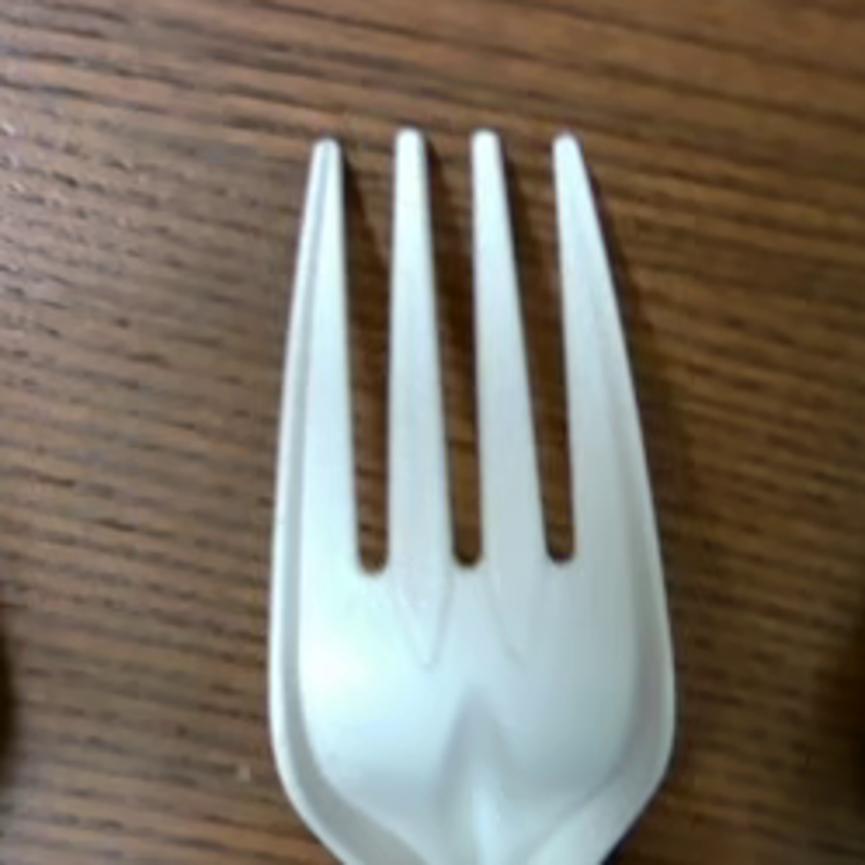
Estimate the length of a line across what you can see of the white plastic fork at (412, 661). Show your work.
True size ~ 2.9 cm
Opposite edges: (272, 661), (672, 661)
Size in the image = 672 - 272 = 400 px
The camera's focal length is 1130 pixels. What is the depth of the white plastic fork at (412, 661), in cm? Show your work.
Distance from the camera = focal length * true size / size in the image = 1130 * 2.9 / 400 = 8.2 cm
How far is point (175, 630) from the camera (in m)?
0.091
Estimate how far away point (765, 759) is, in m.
0.099
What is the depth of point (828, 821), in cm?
10.1
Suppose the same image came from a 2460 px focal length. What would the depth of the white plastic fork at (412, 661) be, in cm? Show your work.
Distance from the camera = focal length * true size / size in the image = 2460 * 2.9 / 400 = 17.8 cm
